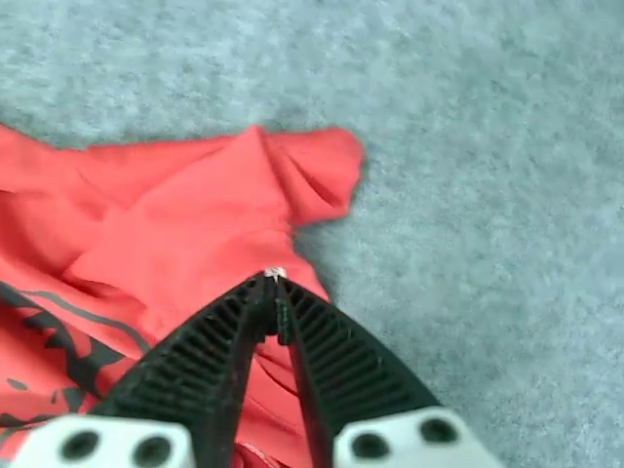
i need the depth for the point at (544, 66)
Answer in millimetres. 210 mm
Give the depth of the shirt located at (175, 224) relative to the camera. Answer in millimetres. 192 mm
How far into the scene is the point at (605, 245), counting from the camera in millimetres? 234 mm
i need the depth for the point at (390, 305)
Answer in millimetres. 233 mm
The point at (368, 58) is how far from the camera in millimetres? 204 mm
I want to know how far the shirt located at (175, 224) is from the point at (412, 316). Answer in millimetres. 131 mm
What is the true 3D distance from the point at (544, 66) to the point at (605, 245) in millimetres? 100 mm
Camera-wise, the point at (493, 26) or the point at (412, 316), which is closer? the point at (493, 26)
